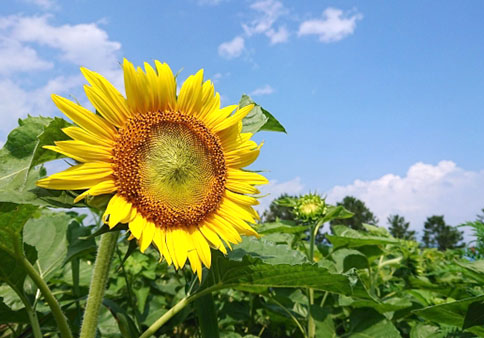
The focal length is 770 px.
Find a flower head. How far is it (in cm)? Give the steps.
Location: (163, 162)
Endpoints: (53, 96), (255, 234)
Span in pixels = sqrt((255 - 53)^2 + (234 - 96)^2) = 245 px
Physical span ≈ 21.9 cm
Distance from the camera = focal length * physical span / span in pixels = 770 * 21.9 / 245 = 68.8 cm
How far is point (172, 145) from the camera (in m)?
0.700
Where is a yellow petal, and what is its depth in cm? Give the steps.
Location: (78, 177)
Endpoints: (37, 185), (112, 170)
Span in pixels = sqrt((112 - 37)^2 + (185 - 170)^2) = 76 px
Physical span ≈ 6.4 cm
Distance from the camera = focal length * physical span / span in pixels = 770 * 6.4 / 76 = 64.8 cm
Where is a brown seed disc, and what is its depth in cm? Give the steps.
Location: (169, 168)
Endpoints: (129, 120), (208, 214)
Span in pixels = sqrt((208 - 129)^2 + (214 - 120)^2) = 123 px
Physical span ≈ 11.1 cm
Distance from the camera = focal length * physical span / span in pixels = 770 * 11.1 / 123 = 69.5 cm
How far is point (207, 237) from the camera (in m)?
0.693
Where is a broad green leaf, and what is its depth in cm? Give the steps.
Location: (274, 275)
Endpoints: (210, 270), (350, 283)
Span in pixels = sqrt((350 - 210)^2 + (283 - 270)^2) = 141 px
Physical span ≈ 13.0 cm
Distance from the camera = focal length * physical span / span in pixels = 770 * 13.0 / 141 = 71.0 cm
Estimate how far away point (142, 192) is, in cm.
66.8
